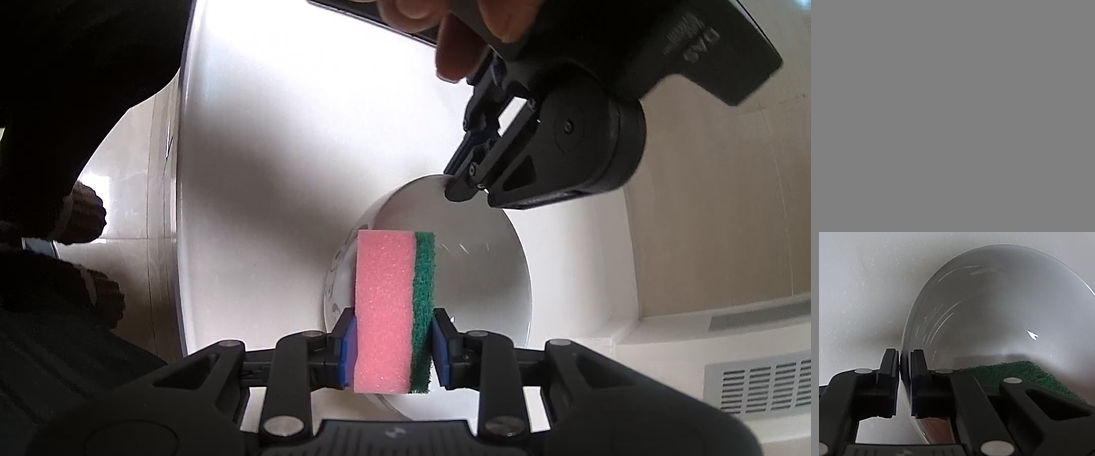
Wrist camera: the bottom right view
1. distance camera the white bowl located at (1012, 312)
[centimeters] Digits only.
22.3
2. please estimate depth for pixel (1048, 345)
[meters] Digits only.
0.228
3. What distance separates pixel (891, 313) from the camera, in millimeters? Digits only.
250
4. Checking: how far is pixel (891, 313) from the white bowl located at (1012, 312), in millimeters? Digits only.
96
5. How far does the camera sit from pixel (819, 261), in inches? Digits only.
9.4
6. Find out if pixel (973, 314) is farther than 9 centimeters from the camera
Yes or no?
yes
